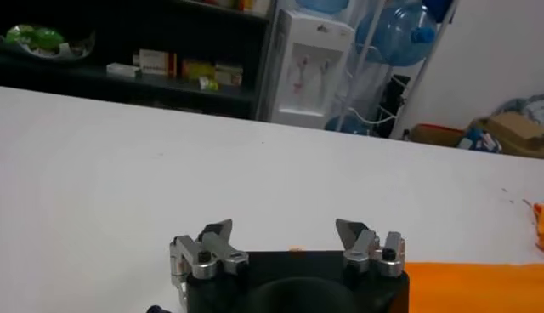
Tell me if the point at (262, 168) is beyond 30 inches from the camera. no
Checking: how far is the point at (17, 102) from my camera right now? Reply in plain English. The point at (17, 102) sits about 14.1 inches away.
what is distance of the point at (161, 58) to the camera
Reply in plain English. It's 55.0 inches away.
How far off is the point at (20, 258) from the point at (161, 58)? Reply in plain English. Best guess: 54.6 inches.
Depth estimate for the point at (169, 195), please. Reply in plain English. Estimated at 11.0 inches.
